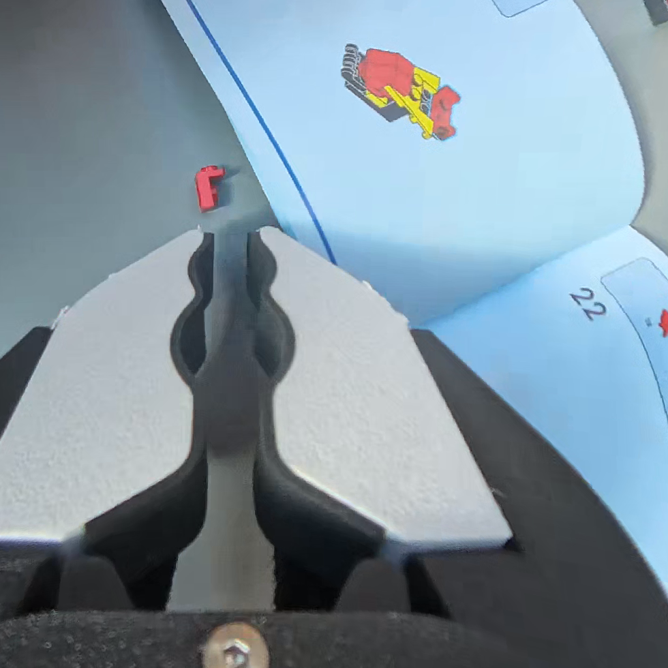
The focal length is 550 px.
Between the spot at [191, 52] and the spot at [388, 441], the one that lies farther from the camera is the spot at [191, 52].
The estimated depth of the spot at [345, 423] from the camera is 3.2 inches.
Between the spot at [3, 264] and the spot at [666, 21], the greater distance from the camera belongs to the spot at [666, 21].
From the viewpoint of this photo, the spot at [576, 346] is 6.8 inches away.
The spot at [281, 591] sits 6.4 inches from the camera.
